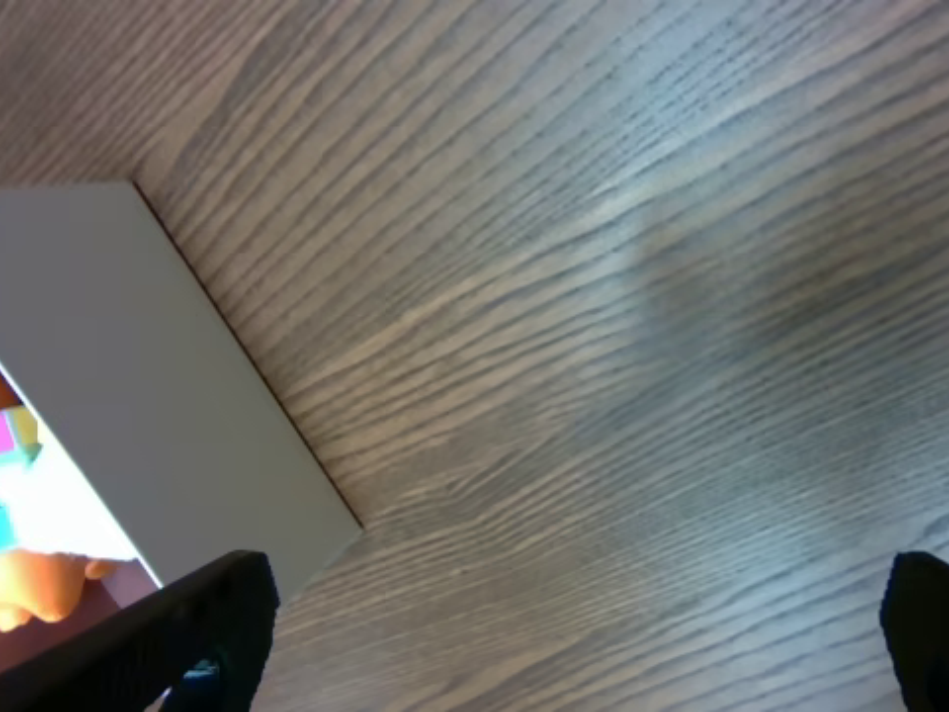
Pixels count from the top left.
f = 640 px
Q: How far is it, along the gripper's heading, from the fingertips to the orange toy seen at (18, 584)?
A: 14.7 centimetres
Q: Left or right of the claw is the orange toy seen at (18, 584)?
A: left
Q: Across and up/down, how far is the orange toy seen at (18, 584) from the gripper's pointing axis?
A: 25.3 centimetres left and 14.5 centimetres down
